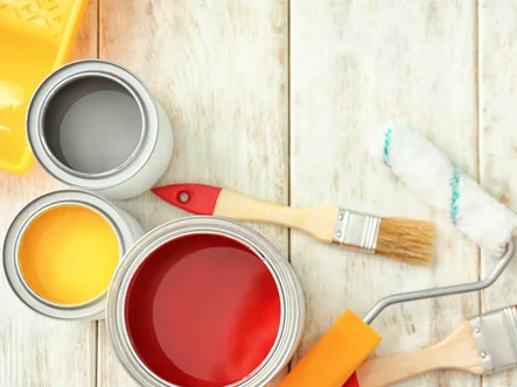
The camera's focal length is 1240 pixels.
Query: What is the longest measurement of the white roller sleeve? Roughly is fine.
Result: 103 mm
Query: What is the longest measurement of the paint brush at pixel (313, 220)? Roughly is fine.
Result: 178 mm
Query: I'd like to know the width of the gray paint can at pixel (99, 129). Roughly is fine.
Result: 78 mm
